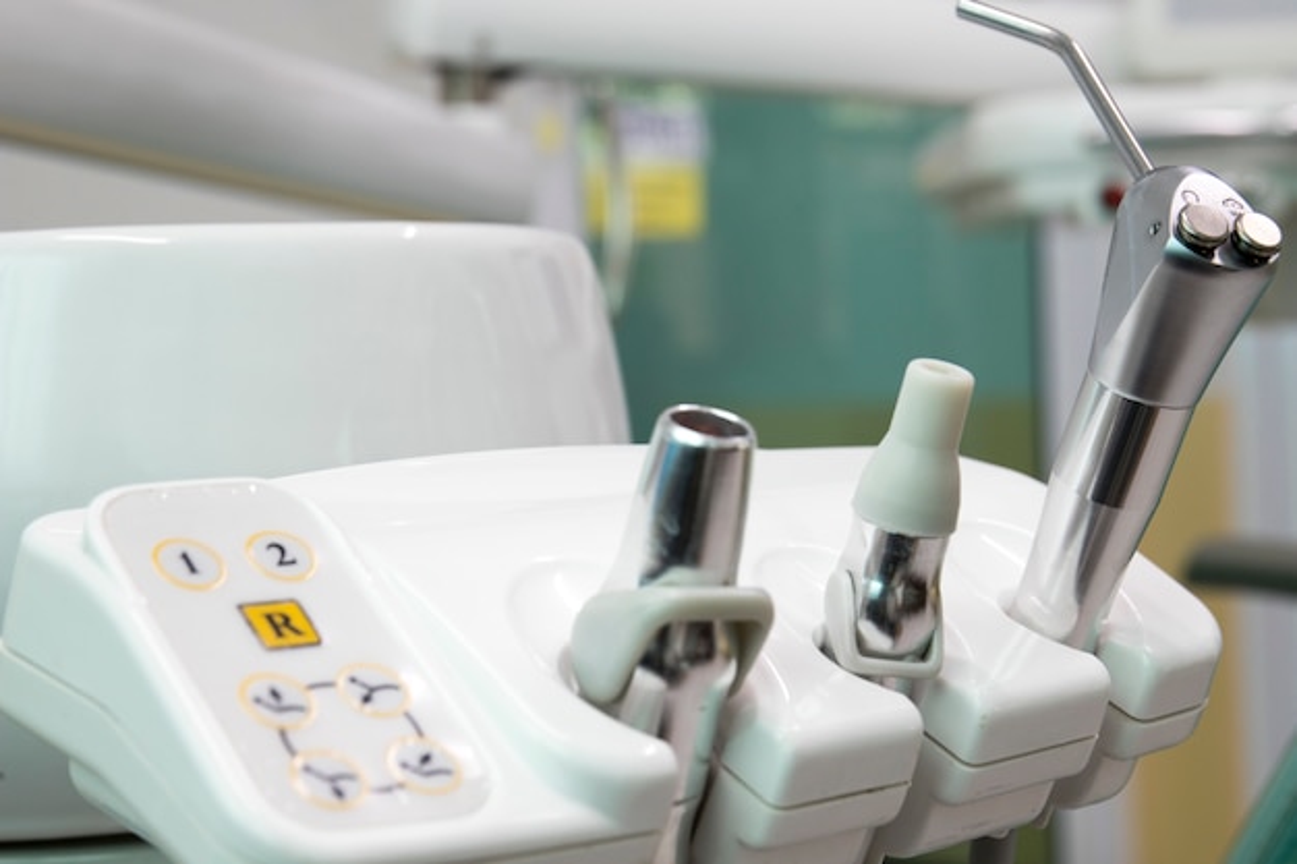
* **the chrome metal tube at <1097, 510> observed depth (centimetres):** 60
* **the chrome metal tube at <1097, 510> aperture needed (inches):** 1
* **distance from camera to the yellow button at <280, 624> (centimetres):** 55
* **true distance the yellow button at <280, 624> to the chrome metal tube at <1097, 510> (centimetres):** 20
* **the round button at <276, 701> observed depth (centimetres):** 53
